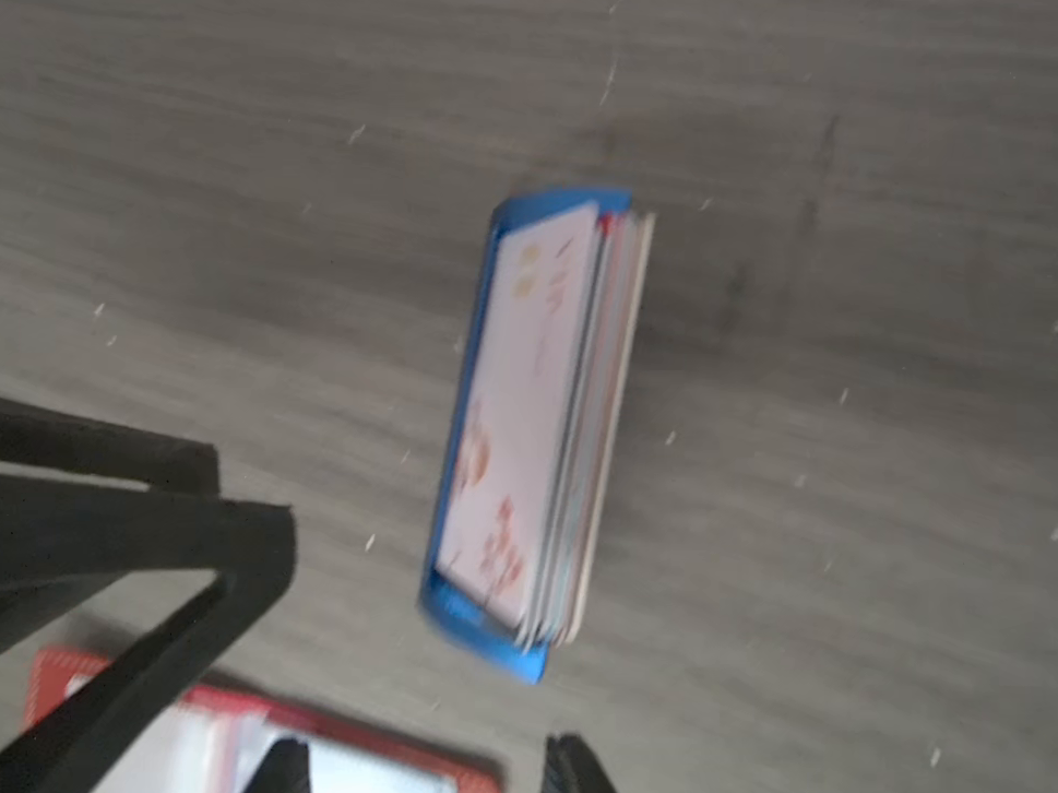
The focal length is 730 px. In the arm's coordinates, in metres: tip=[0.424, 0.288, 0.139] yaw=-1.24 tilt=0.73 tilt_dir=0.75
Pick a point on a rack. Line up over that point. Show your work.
Rack: pixel (454, 596)
Where the gripper would land: (535, 658)
Error right in the picture: about -0.024 m
Error up in the picture: about 0.009 m
Picture right, in the arm's axes = (cos(yaw), sin(yaw)) = (cos(-1.24), sin(-1.24)) = (0.325, -0.946)
Picture up, in the arm's axes = (-sin(yaw), cos(yaw)) = (0.946, 0.325)
Move = error right * picture right + error up * picture up = -0.024 * (0.325, -0.946) + 0.009 * (0.946, 0.325) = (0.001, 0.026) m
Goal = tip + move = (0.424, 0.288) + (0.001, 0.026) = (0.425, 0.314) m
Length of the move = sqrt(0.001^2 + 0.026^2) = 0.026 m
Lined up already (within 0.02 m)? 0.026 >= 0.02, so no
